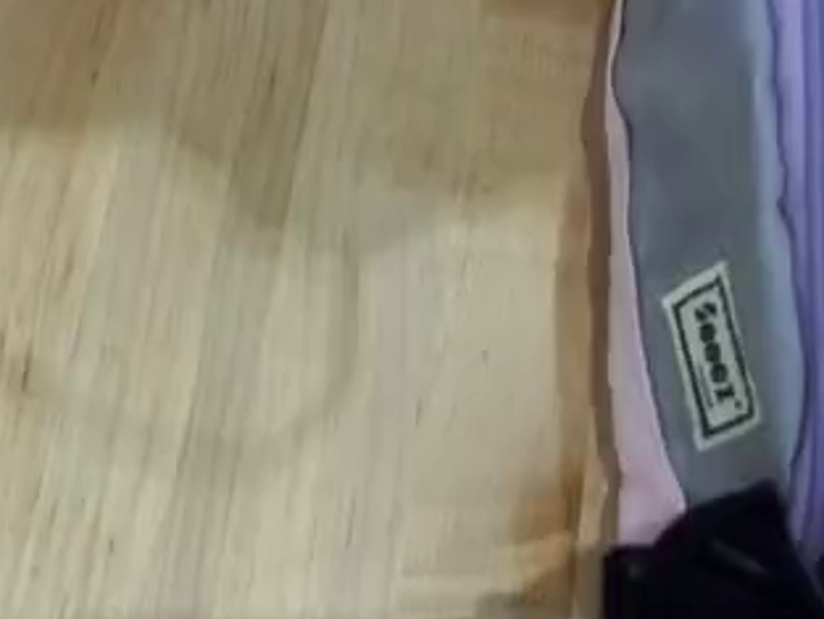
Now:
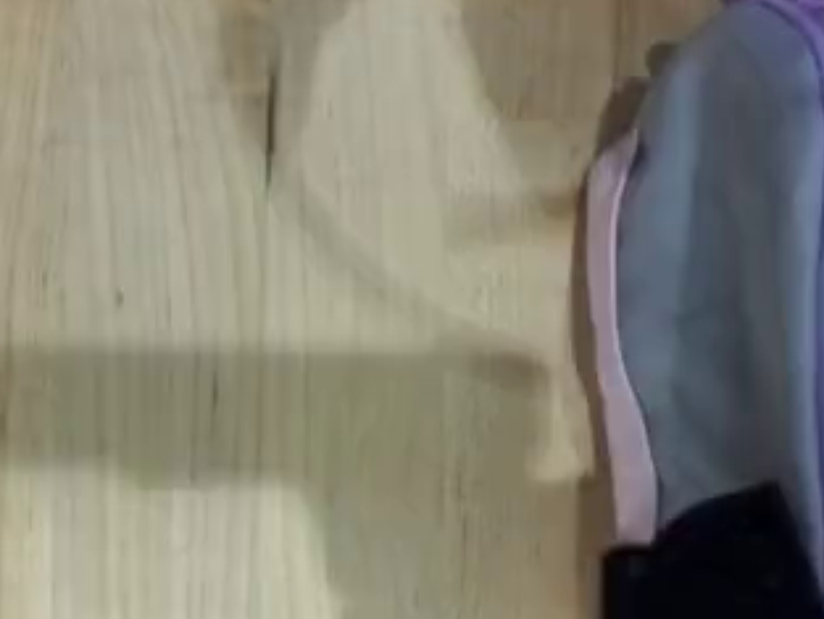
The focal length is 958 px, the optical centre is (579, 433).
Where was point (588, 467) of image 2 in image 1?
[587, 194]
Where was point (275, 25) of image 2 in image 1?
out of view
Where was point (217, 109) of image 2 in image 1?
out of view
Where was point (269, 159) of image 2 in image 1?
out of view
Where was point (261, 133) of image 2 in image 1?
out of view
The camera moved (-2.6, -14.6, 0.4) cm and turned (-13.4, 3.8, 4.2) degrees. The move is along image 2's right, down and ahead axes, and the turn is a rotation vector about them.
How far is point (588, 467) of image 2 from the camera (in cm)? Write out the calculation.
Same point in image 1: (587, 194)
Lens distortion: small
With the camera's turn undone = (587, 194) rotated by (13.4, -3.8, -4.2) degrees = (493, -62)
Disparity in y = -62 - 467 = -529 px
Pixels from centre = -62 - 433 = -495 px
Depth = (focal length * move down - pixels from centre * move ahead) / disparity = (958 * (-14.6) - (-495) * 0.4) / (-529) = (-13986.8 - (-198)) / (-529) = -13788.8 / (-529) = 26.1 cm
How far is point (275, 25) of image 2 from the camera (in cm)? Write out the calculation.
Same point in image 1: out of view, so can't triangulate
Depth by eye ≈ 24.6 cm
